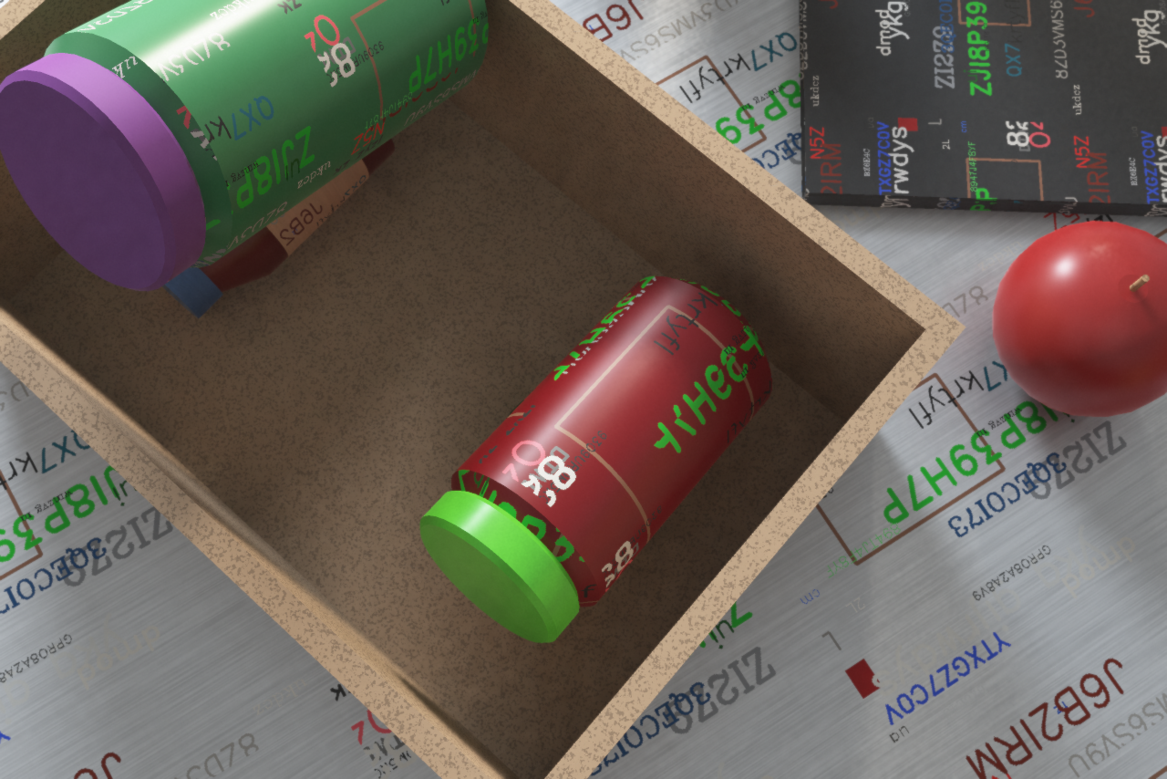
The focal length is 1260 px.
In this image, the depth of the jar near (x=598, y=456) is roughly 392 mm.
Straight-line distance, the spot at (x=251, y=588) to the jar near (x=598, y=456): 110 mm.
The spot at (x=141, y=265) appears at a camera distance of 348 mm.
The vector from the spot at (x=667, y=88) to the spot at (x=201, y=499) has a length of 263 mm.
Looking at the spot at (x=272, y=715) and the spot at (x=667, y=88), the one further back is the spot at (x=667, y=88).
The spot at (x=868, y=21) appears at a camera distance of 534 mm.
